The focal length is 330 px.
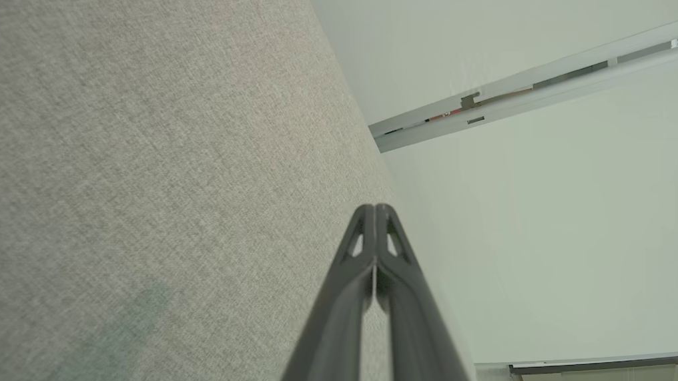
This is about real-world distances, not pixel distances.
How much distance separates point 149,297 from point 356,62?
61.1cm

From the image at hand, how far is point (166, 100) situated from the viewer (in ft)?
0.549

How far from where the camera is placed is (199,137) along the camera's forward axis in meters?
0.179

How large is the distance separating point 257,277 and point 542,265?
2.860 feet

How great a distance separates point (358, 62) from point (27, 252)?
2.067 feet

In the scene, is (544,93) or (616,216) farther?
(616,216)

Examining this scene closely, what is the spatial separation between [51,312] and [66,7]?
12.1 centimetres

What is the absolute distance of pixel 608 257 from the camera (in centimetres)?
72.7

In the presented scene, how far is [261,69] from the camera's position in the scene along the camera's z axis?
24.1cm

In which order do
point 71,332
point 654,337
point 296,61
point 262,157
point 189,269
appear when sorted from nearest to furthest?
point 71,332
point 189,269
point 262,157
point 296,61
point 654,337

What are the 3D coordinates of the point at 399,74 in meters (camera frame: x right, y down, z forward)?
(0.123, -0.234, 0.649)

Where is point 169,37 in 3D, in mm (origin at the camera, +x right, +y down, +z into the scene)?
(-89, -81, 178)

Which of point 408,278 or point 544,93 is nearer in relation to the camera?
point 408,278

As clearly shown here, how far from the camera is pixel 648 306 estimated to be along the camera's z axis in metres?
0.771

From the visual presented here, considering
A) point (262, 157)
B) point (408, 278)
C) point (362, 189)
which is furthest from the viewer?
point (362, 189)

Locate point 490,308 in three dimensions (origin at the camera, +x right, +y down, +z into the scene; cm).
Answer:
(46.7, 36.4, 95.6)

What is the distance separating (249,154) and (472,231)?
742 mm

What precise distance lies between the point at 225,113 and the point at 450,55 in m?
0.532

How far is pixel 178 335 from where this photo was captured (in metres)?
0.146

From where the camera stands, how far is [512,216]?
761mm

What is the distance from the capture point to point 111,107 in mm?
145

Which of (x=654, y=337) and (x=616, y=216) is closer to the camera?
(x=616, y=216)

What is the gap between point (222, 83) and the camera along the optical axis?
0.666ft
